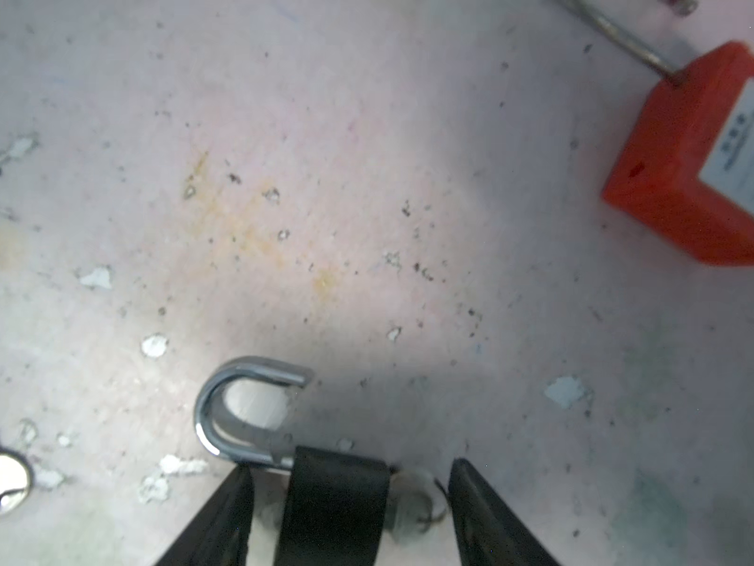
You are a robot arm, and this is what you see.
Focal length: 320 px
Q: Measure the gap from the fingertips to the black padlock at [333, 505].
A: about 0.3 in
